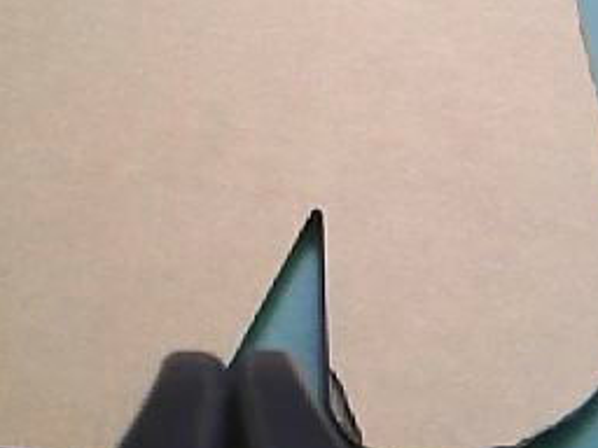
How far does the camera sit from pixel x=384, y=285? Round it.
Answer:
14 inches
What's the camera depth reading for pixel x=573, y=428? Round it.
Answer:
13 inches
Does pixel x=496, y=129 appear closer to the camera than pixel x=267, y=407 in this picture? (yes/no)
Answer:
No
